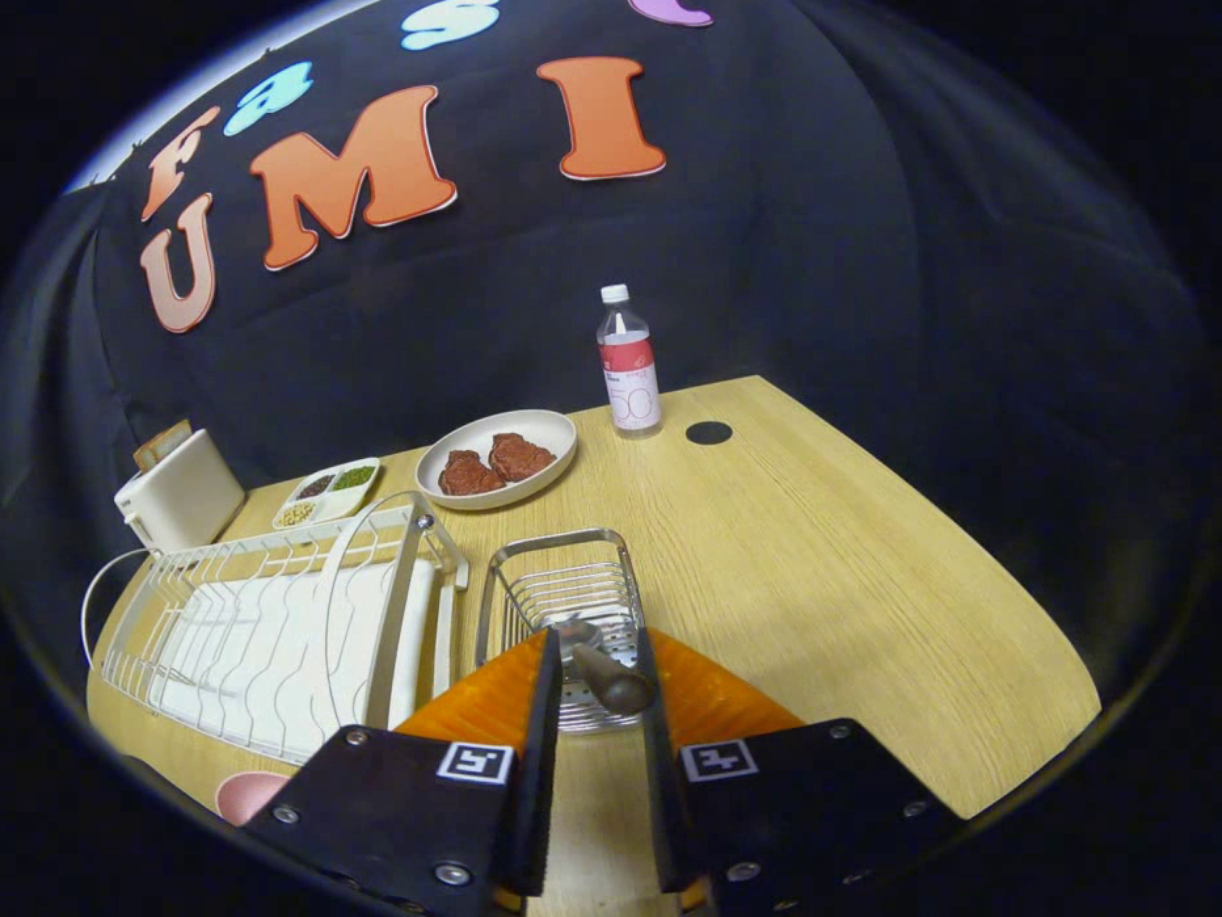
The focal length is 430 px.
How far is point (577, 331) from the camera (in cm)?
58.3
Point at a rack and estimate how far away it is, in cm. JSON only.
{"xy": [270, 630], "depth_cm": 26.4}
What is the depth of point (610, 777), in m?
0.152
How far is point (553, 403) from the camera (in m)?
0.647
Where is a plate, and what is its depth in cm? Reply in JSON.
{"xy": [544, 427], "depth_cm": 53.9}
